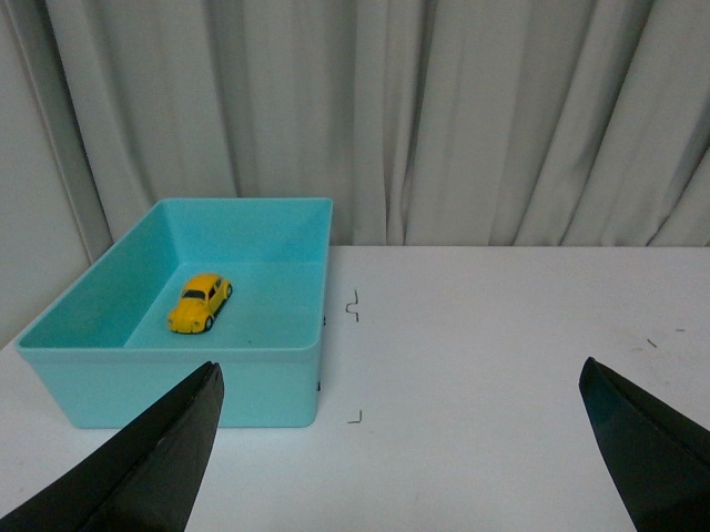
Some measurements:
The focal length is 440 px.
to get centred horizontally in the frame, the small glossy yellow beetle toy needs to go right.
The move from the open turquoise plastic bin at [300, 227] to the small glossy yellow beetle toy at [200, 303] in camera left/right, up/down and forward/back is 9.6 centimetres left, 9.6 centimetres down and 12.2 centimetres back.
